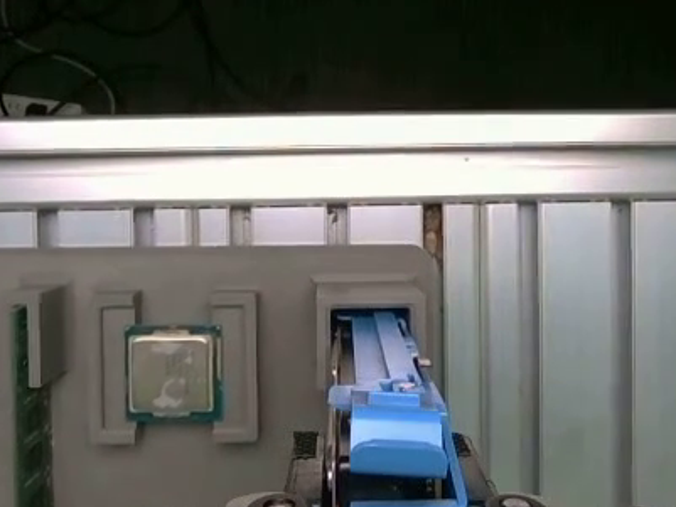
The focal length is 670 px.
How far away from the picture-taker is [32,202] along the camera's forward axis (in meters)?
0.275

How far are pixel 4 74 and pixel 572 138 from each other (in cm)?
106.6

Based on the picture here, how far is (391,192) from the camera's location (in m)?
0.277

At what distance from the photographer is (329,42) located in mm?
1079

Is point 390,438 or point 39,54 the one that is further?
point 39,54

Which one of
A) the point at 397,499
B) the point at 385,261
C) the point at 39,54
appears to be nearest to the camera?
the point at 397,499

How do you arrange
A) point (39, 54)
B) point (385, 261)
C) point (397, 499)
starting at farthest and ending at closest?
point (39, 54) → point (385, 261) → point (397, 499)

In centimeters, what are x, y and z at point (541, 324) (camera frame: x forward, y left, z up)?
(28.2, -8.6, -3.0)

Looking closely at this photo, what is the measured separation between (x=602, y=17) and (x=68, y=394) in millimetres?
1078

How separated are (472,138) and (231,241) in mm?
108

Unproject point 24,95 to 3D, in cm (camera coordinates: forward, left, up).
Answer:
(108.6, 51.6, 26.1)

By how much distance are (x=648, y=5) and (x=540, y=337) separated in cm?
101.7

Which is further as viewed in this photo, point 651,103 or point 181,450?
point 651,103

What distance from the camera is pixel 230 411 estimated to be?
0.873 feet

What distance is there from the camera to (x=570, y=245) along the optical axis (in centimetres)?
27.9

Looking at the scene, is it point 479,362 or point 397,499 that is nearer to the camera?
point 397,499

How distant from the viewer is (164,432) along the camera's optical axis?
275 millimetres

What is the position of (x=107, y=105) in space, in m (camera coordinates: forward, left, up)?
(1.087, 0.380, 0.244)

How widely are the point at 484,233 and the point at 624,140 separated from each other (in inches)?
2.77

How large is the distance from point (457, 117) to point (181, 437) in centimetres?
17.3

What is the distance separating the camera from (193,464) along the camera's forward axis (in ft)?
0.909

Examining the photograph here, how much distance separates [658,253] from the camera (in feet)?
0.918

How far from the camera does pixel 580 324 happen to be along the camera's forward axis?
28.3 cm
